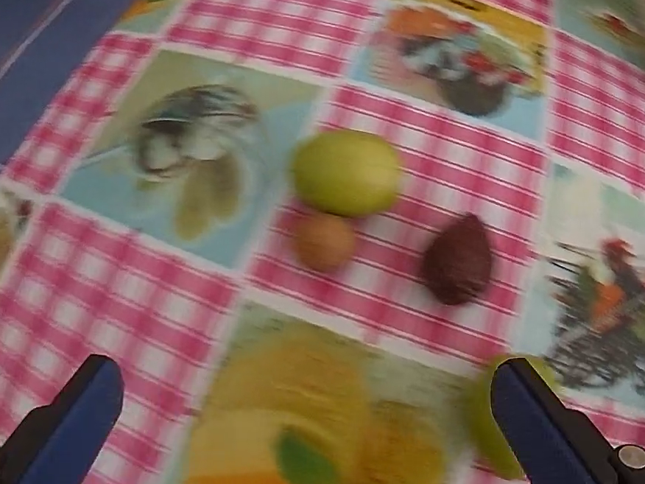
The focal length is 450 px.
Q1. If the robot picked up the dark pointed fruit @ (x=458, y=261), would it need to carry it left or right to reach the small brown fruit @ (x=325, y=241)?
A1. left

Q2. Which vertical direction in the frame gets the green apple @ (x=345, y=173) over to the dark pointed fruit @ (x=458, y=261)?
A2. down

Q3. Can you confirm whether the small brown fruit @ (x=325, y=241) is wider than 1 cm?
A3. yep

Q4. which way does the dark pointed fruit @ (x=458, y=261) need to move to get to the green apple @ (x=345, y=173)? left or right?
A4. left

